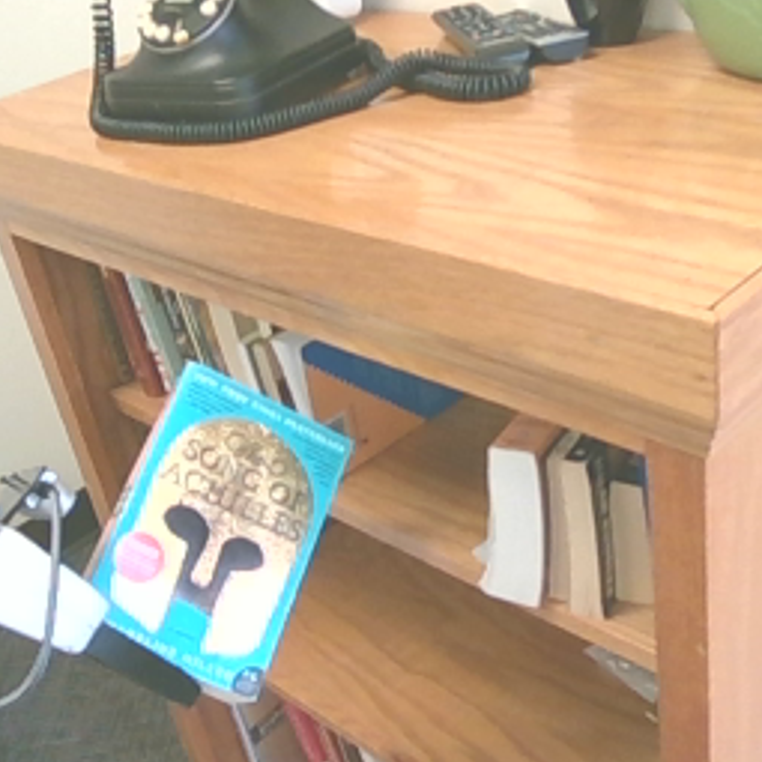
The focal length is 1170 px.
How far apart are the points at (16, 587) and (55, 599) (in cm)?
2.2
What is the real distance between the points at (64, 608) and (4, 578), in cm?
3.6
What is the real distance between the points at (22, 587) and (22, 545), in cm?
2.3
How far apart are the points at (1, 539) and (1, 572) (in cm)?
1.9
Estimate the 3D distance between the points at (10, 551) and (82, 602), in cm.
4.9
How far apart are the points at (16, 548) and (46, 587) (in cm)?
2.7
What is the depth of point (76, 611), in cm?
66.2
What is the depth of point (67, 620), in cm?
65.9
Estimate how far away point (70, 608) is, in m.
0.660
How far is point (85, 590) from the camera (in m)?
0.665
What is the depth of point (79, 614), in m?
0.662
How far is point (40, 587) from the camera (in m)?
0.655
